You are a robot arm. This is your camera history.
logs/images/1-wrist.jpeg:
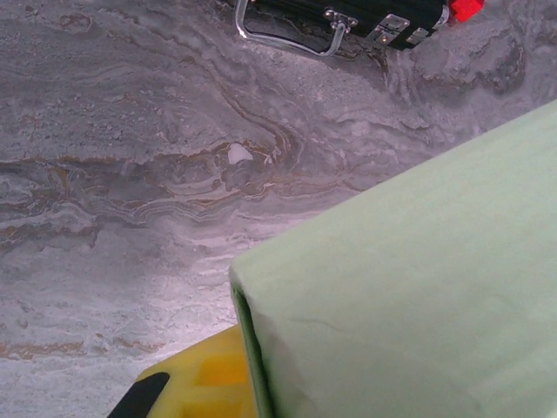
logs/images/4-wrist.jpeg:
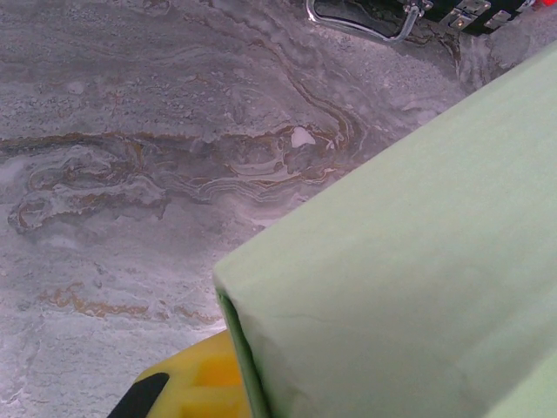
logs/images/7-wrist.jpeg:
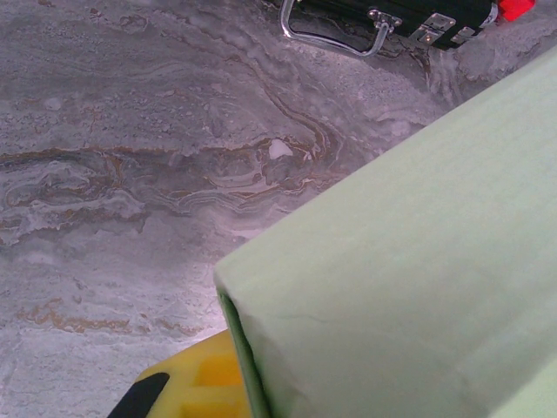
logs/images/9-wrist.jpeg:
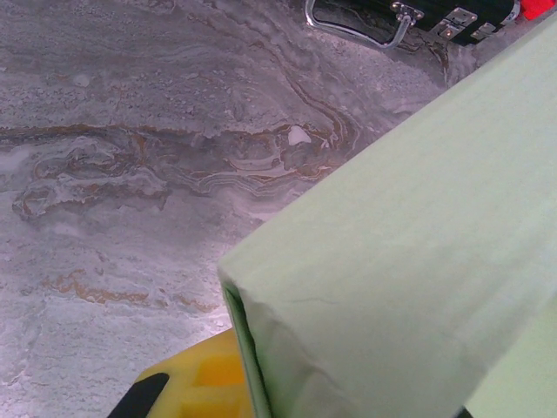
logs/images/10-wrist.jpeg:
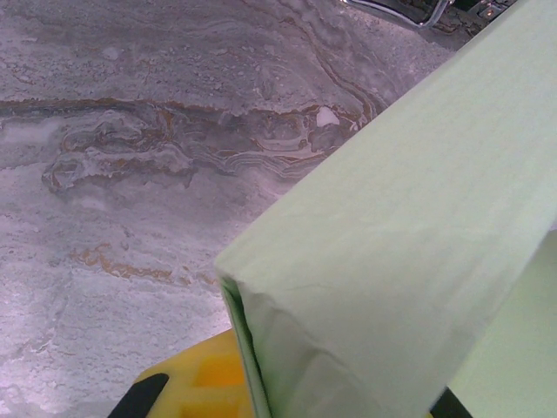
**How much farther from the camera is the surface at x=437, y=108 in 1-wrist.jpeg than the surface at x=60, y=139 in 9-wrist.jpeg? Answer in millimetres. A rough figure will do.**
141

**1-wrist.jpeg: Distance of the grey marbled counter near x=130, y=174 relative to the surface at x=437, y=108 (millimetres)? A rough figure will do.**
338

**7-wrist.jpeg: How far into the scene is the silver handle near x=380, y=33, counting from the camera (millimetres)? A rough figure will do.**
325

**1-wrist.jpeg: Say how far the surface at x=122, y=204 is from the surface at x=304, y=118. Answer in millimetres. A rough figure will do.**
178

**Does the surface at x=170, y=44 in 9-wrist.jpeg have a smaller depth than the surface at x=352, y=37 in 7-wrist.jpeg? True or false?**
true

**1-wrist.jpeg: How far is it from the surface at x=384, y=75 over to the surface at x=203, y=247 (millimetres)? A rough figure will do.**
268

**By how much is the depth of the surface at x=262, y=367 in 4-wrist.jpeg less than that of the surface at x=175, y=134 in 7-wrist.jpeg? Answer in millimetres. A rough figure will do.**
214

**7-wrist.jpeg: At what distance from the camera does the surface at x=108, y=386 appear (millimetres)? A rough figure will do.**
242

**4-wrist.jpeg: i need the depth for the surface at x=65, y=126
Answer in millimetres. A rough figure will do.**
250

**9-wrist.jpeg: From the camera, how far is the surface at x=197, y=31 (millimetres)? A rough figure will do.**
294

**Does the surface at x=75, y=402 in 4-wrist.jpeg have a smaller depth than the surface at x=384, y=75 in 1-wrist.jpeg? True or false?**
true

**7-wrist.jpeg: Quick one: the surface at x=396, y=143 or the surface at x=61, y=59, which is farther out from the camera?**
surface at x=396, y=143

